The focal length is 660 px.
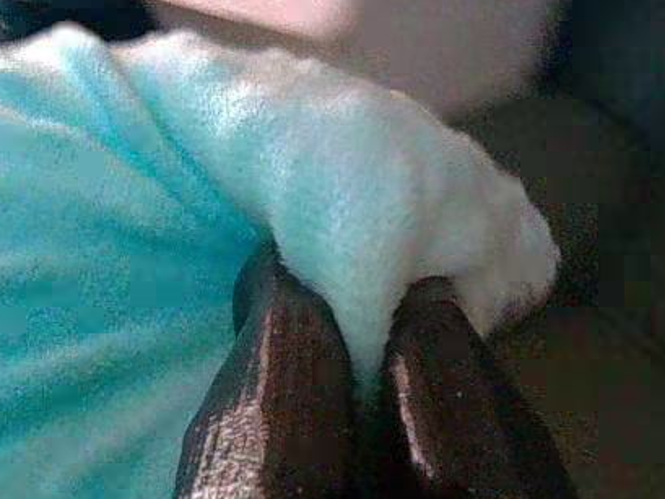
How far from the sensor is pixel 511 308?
0.392 feet

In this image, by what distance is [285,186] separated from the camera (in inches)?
3.15

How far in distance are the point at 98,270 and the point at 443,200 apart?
0.055 m

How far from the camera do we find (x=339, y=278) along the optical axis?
0.072 m

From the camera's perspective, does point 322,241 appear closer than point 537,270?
Yes

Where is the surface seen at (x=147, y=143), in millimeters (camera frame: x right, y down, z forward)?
(-30, -17, 104)

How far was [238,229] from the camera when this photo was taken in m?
0.109

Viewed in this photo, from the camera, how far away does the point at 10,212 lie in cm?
9.9

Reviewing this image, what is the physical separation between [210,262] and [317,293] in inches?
1.75

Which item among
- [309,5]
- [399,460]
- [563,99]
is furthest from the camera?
[563,99]

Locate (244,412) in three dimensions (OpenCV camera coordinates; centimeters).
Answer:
(-0.8, 1.5, 6.1)

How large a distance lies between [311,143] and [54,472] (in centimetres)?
5.3

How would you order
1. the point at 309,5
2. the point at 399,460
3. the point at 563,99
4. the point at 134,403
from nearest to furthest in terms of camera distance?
the point at 399,460, the point at 134,403, the point at 309,5, the point at 563,99

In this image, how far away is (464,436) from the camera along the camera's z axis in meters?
0.063

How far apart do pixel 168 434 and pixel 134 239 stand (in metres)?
0.032

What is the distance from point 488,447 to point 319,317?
0.80 inches

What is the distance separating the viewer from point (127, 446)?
0.090 m

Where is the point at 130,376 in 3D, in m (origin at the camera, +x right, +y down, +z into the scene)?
(-0.030, 0.019, 0.097)

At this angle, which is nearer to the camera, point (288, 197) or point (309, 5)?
point (288, 197)

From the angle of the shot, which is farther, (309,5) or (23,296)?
(309,5)

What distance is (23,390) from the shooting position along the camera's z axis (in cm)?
9.0

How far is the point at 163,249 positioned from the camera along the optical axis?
108mm
